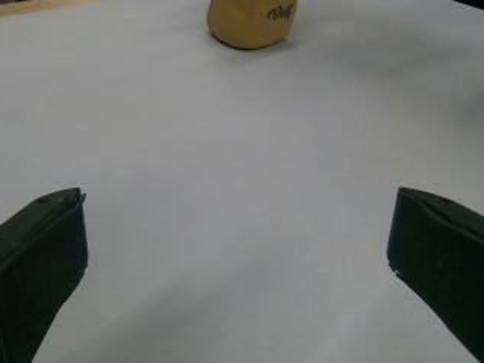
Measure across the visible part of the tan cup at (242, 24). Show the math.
Real size ~ 7.9 cm
Edges: (207, 24), (291, 24)
Apparent size = 291 - 207 = 84 px
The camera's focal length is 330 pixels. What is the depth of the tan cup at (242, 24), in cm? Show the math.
Depth = focal length * real size / apparent size = 330 * 7.9 / 84 = 31.0 cm
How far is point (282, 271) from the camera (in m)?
0.150
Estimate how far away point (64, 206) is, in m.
0.080
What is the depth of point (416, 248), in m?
0.080
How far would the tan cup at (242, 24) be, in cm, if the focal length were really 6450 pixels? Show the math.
Depth = focal length * real size / apparent size = 6450 * 7.9 / 84 = 606.6 cm
